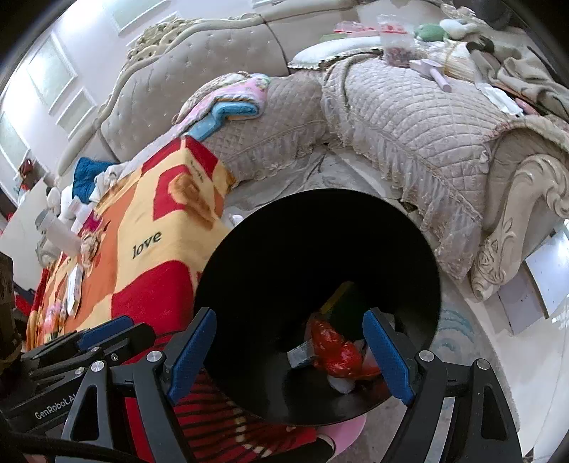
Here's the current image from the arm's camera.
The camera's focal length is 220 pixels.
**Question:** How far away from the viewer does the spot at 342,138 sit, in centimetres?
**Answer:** 91 centimetres.

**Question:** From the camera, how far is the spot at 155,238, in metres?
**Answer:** Close to 0.24 metres.

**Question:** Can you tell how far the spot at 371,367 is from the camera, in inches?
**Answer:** 9 inches from the camera.

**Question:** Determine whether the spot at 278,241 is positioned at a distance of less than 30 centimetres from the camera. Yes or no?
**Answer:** yes

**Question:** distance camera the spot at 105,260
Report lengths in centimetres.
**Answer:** 27 centimetres from the camera.

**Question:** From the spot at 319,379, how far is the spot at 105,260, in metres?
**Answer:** approx 0.38 metres

